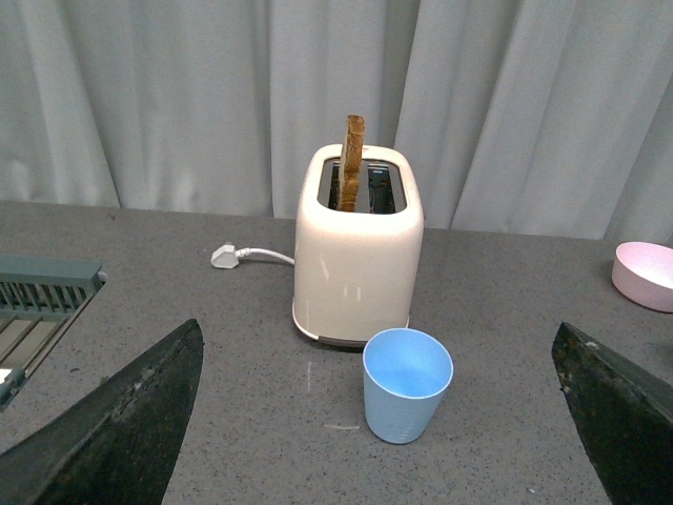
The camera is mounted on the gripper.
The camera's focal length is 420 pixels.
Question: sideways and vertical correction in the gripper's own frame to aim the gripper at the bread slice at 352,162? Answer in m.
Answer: right 0.006 metres, then down 0.050 metres

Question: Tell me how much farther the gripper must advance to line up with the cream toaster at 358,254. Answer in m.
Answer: 0.272 metres

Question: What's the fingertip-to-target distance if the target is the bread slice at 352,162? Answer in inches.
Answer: 12.0 inches

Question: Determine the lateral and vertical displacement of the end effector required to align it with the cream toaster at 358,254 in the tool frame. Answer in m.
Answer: right 0.011 metres, then down 0.130 metres

